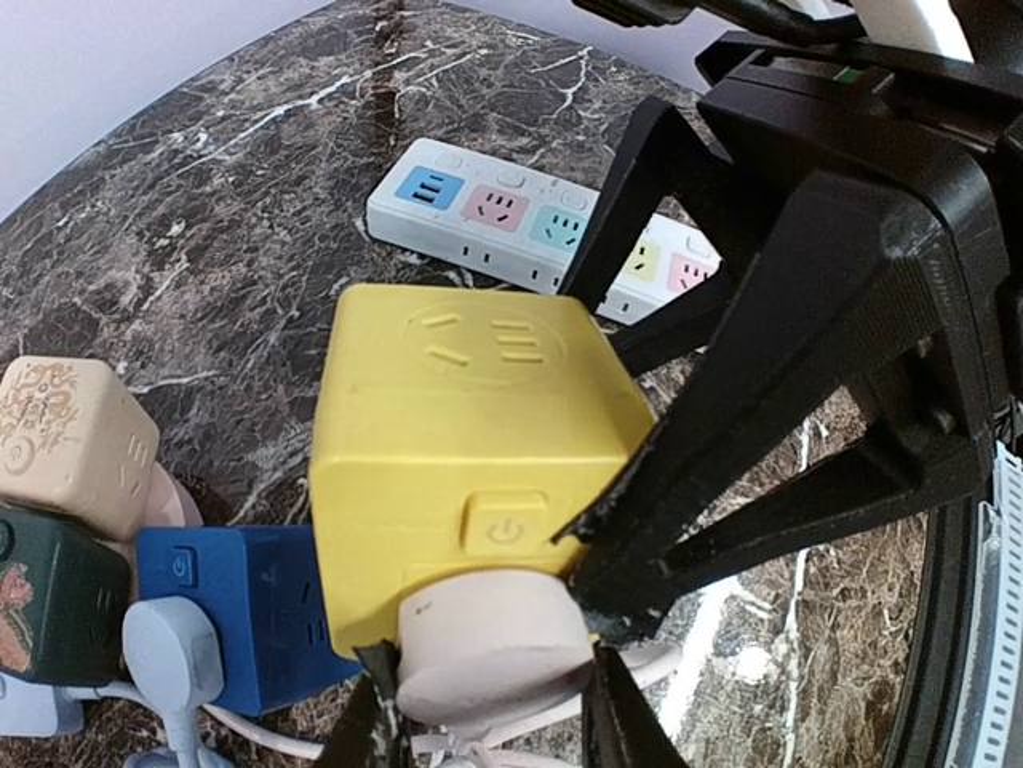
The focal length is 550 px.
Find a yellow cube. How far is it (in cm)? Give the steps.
Position in the image: (481, 412)
Opposite edges: (310, 467), (605, 485)
Span in the image = sqrt((605 - 310)^2 + (485 - 467)^2) = 296 px
Physical span: about 4.4 cm
Depth = focal length * physical span / span in the image = 550 * 4.4 / 296 = 8.2 cm
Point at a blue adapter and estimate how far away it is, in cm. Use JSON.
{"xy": [253, 576], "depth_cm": 14.4}
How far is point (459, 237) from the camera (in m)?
0.30
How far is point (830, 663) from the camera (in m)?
0.23
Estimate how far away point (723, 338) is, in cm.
7.1
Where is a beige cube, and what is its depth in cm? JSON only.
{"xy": [80, 440], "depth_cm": 15.1}
